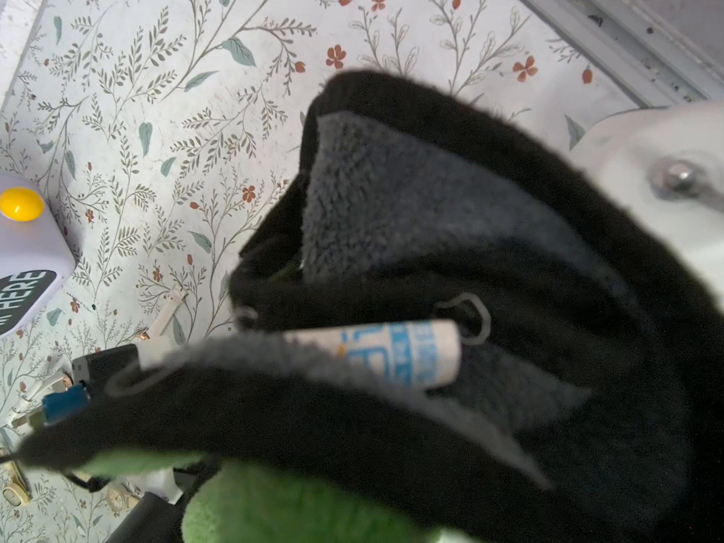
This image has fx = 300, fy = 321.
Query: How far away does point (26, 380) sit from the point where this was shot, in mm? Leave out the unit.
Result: 389
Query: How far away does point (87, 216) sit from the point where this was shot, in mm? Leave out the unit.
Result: 326
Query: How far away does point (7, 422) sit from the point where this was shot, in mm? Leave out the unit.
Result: 414
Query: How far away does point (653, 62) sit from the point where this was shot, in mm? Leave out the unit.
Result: 204
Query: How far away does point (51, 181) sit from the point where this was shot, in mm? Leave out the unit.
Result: 334
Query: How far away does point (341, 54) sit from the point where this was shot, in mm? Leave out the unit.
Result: 235
